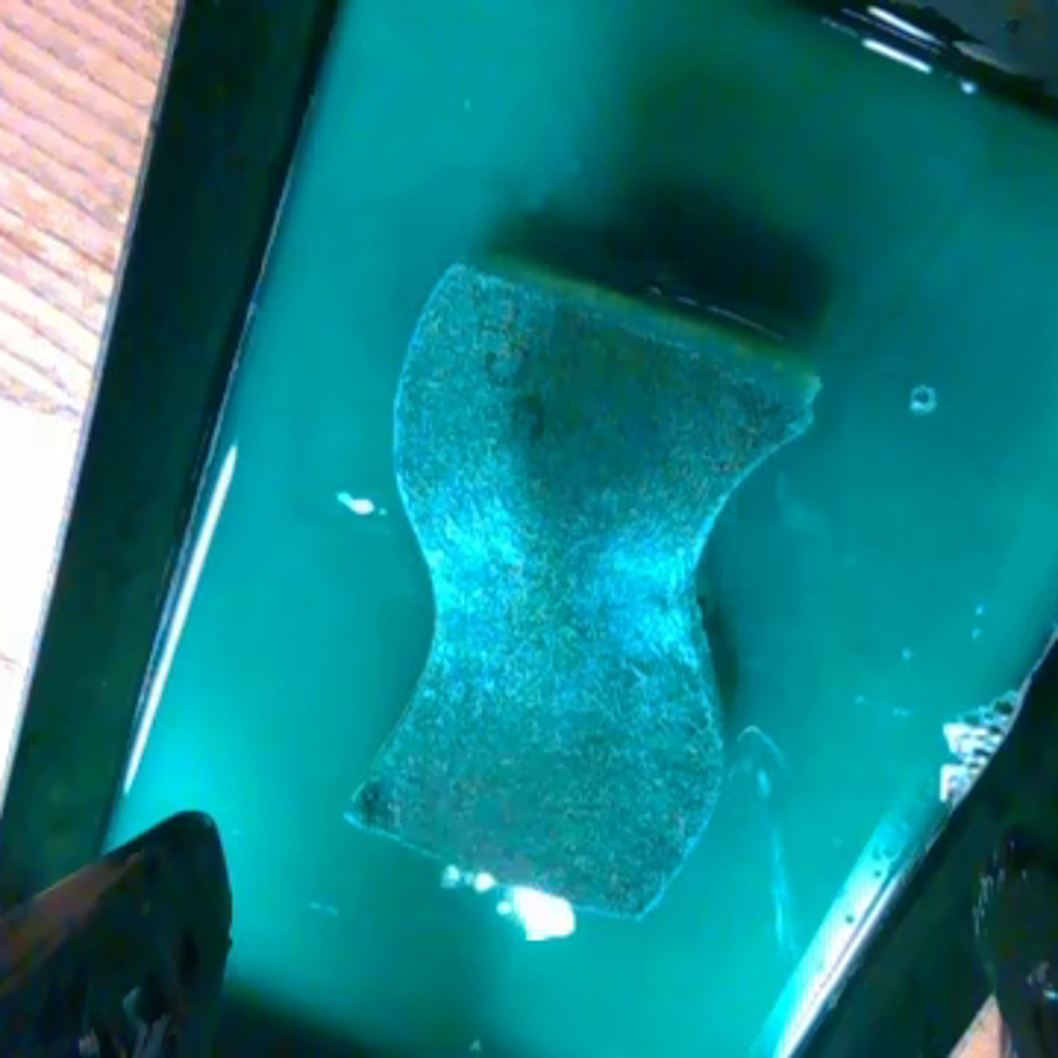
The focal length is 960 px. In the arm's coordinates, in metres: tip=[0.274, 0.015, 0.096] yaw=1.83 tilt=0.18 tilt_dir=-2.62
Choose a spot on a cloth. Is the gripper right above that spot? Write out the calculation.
Cloth: at (583, 589)
Going straight down, the gripper lands at: (619, 595)
Gap right in the picture: about -0.006 m
Gap up in the picture: about 0.001 m
Picture right, in the arm's axes = (cos(yaw), sin(yaw)) = (cos(1.83), sin(1.83)) = (-0.256, 0.967)
Picture up, in the arm's axes = (-sin(yaw), cos(yaw)) = (-0.967, -0.256)
Move = gap right * picture right + gap up * picture up = -0.006 * (-0.256, 0.967) + 0.001 * (-0.967, -0.256) = (0.001, -0.006) m
Goal = tip + move = (0.274, 0.015) + (0.001, -0.006) = (0.275, 0.009) m
Distance to move = sqrt(0.001^2 + (-0.006)^2) = 0.006 m
Lined up (within 0.02 m)? 0.006 < 0.02, so yes
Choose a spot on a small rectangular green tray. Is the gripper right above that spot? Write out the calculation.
Small rectangular green tray: at (127, 442)
Going straight down, the gripper lands at: (619, 595)
Gap right in the picture: about -0.087 m
Gap up in the picture: about 0.025 m
Picture right, in the arm's axes = (cos(yaw), sin(yaw)) = (cos(1.83), sin(1.83)) = (-0.256, 0.967)
Picture up, in the arm's axes = (-sin(yaw), cos(yaw)) = (-0.967, -0.256)
Move = gap right * picture right + gap up * picture up = -0.087 * (-0.256, 0.967) + 0.025 * (-0.967, -0.256) = (-0.002, -0.091) m
Goal = tip + move = (0.274, 0.015) + (-0.002, -0.091) = (0.272, -0.076) m
Distance to move = sqrt((-0.002)^2 + (-0.091)^2) = 0.091 m
Lined up (within 0.02 m)? 0.091 >= 0.02, so no
